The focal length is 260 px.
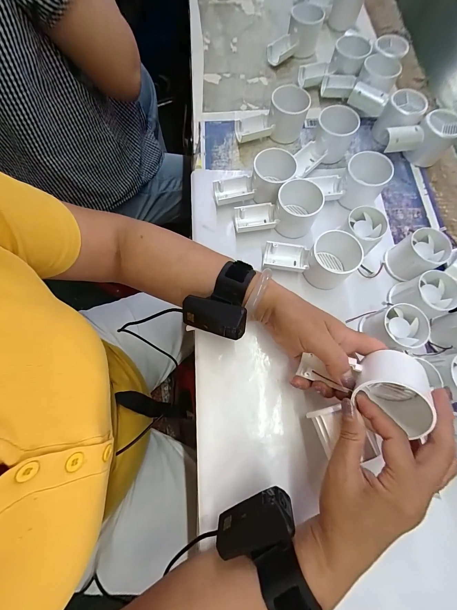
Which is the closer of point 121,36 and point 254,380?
point 254,380

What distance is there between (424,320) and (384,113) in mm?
354

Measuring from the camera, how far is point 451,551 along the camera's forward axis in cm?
25.8

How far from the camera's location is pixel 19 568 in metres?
0.15

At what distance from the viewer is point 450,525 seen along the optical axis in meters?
0.26

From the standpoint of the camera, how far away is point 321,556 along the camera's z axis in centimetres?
19.8

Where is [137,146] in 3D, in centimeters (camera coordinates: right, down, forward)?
(-19.8, -34.3, 55.8)

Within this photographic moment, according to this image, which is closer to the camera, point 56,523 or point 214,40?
point 56,523

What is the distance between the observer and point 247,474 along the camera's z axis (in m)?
0.28

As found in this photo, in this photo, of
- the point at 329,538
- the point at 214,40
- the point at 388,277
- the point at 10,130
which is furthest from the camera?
the point at 214,40

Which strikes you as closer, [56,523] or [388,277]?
[56,523]

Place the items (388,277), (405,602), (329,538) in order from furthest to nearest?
(388,277)
(405,602)
(329,538)

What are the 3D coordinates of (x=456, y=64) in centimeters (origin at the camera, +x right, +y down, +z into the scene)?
(113.3, -119.3, 127.9)

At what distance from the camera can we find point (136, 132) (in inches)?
21.67

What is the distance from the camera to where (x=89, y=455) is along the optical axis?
0.668 ft

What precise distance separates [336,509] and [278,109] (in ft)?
1.60

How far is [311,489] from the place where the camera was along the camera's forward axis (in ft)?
0.89

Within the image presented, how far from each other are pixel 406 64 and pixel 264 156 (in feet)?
1.29

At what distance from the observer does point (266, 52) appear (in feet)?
1.53

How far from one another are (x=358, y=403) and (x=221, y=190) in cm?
31.9

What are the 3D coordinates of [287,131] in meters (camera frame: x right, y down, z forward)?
(0.095, -0.279, 0.413)

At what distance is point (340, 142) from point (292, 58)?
0.826 feet

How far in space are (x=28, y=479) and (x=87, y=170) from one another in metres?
0.51
